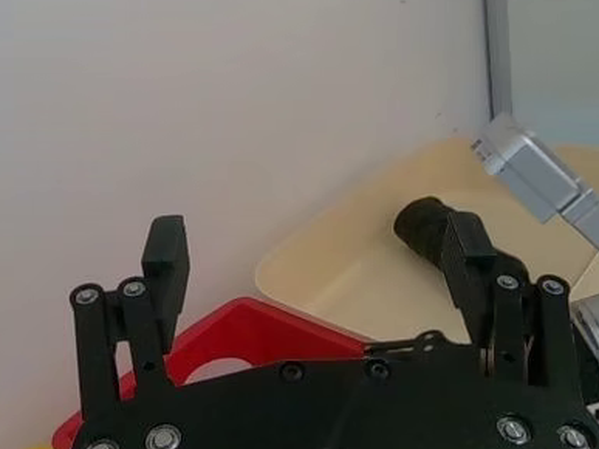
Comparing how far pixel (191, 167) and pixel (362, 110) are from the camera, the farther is pixel (362, 110).
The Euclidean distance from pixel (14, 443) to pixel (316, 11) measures 19.0 in.
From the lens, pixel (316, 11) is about 25.0 in away.
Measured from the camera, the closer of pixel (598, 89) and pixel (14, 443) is pixel (14, 443).
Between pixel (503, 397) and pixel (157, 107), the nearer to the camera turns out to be pixel (503, 397).
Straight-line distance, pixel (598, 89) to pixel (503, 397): 33.9 in.
